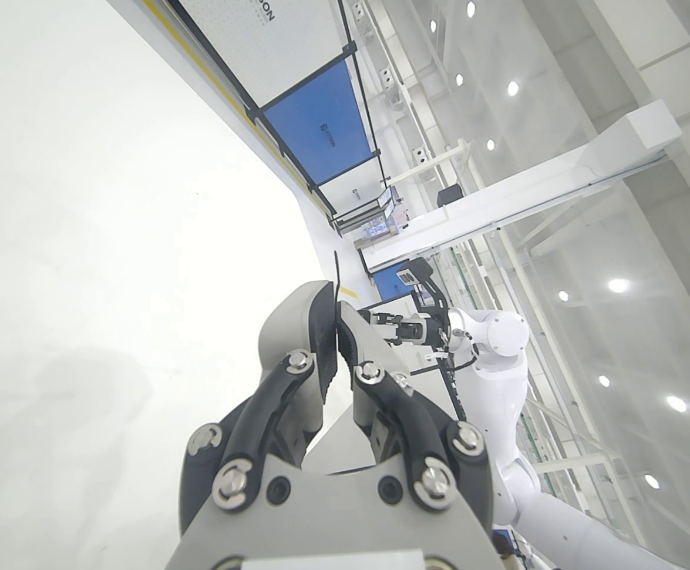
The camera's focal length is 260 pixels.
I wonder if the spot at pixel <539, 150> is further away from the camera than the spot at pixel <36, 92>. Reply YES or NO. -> YES
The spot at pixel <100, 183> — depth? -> 0.20 m
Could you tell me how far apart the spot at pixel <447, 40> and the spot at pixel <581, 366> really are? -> 5.37 m
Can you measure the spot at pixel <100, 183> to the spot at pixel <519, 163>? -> 4.80 m
